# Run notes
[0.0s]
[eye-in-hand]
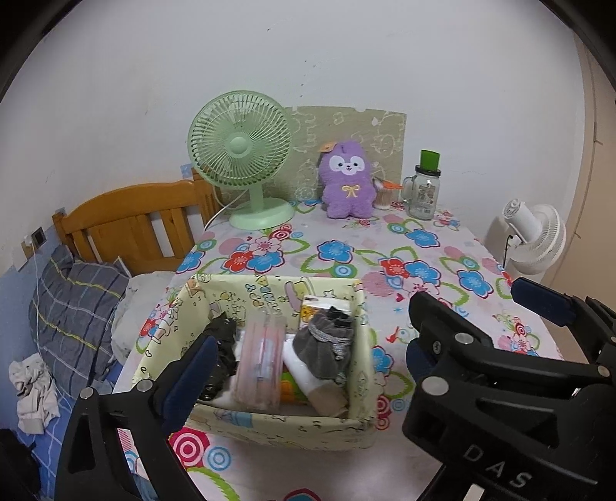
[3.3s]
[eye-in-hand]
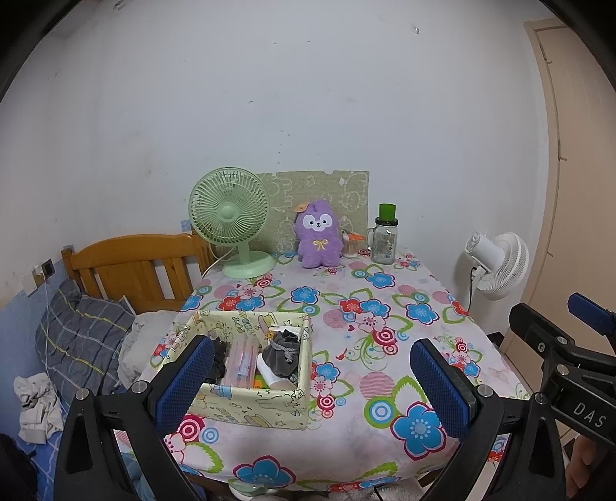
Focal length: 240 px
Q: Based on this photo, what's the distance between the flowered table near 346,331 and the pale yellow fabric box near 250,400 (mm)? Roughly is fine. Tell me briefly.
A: ~266 mm
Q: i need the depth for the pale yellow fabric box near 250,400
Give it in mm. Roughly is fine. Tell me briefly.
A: Approximately 239 mm.
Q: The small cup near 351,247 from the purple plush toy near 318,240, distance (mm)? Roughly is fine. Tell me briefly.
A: Straight line: 125 mm.
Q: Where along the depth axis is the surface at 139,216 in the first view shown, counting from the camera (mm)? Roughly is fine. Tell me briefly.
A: Roughly 665 mm from the viewpoint.
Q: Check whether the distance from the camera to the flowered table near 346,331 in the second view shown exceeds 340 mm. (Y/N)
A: Y
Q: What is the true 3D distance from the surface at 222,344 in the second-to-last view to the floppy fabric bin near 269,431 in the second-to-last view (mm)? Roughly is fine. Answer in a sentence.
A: My estimate is 119 mm.
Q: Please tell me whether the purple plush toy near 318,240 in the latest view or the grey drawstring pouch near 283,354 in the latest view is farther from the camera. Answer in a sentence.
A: It would be the purple plush toy.
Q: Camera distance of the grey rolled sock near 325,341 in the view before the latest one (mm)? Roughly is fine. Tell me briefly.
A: Somewhere near 193 mm.
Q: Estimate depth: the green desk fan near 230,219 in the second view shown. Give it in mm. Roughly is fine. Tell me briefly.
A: About 559 mm from the camera.
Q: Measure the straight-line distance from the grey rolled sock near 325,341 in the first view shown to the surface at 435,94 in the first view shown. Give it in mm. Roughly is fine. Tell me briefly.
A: Approximately 740 mm.
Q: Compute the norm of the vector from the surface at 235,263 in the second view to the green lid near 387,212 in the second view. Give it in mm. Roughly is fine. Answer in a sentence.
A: That's roughly 493 mm.
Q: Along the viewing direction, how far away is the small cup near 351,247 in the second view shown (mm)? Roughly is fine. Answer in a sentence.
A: It's about 769 mm away.
